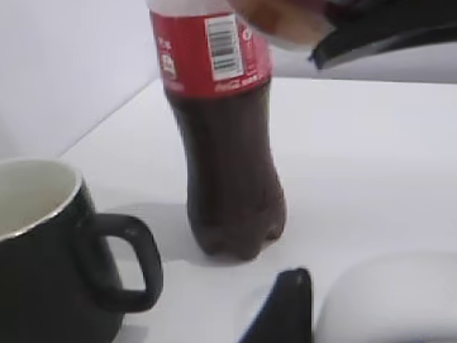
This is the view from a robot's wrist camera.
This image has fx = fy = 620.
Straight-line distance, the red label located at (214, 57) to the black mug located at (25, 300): 14.3cm.
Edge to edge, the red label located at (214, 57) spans 5.9cm.
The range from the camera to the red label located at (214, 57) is 31.6cm.
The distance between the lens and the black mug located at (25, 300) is 28.0cm.
